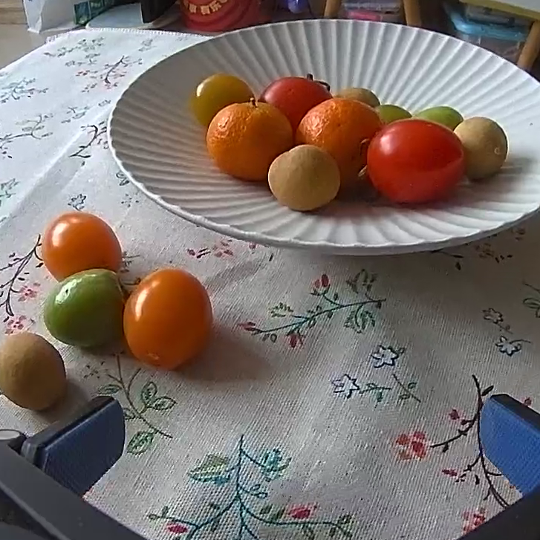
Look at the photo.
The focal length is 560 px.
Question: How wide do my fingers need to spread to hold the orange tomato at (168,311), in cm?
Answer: Just about 2.9 cm.

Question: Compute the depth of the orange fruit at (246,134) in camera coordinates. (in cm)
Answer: It's 21.6 cm away.

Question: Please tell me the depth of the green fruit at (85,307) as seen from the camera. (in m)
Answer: That's 0.177 m.

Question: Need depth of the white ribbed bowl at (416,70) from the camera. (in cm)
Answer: I'd say 29.1 cm.

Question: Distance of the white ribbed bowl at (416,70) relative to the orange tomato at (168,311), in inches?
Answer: Close to 8.0 in.

